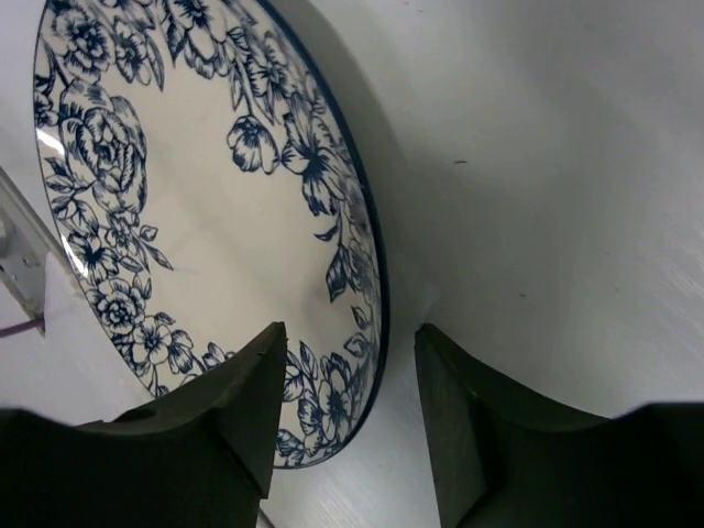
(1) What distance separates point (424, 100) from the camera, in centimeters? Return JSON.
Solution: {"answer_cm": 12.1}
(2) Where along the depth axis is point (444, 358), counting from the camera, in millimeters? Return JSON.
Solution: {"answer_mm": 108}
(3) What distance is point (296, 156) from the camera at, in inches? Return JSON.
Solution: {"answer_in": 5.8}
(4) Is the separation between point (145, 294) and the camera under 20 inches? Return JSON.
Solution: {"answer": true}
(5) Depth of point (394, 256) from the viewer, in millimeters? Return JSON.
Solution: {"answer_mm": 145}
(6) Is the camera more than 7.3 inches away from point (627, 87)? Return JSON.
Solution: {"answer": false}
